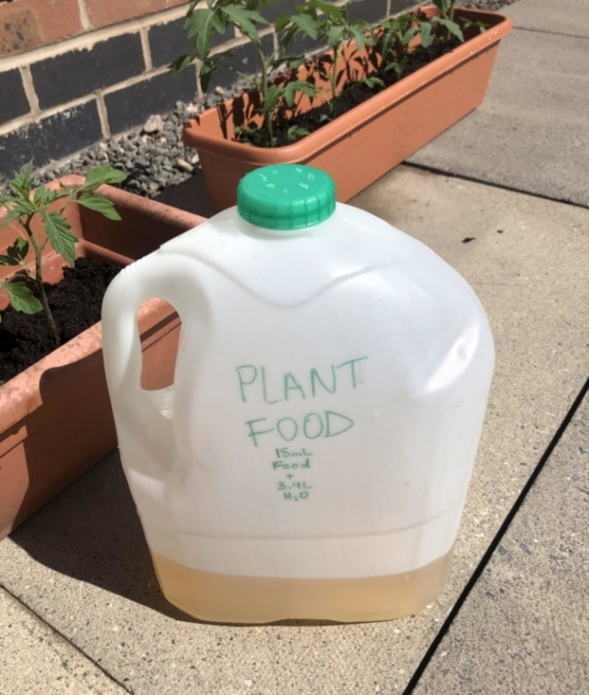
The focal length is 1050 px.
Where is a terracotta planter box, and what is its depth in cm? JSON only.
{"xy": [360, 125], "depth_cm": 91.5}
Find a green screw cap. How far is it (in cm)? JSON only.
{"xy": [286, 196], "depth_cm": 51.7}
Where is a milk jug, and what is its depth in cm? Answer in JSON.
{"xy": [301, 408], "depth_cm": 52.9}
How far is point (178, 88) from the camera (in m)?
1.075
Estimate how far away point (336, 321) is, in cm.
51.7
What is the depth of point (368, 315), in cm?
51.8
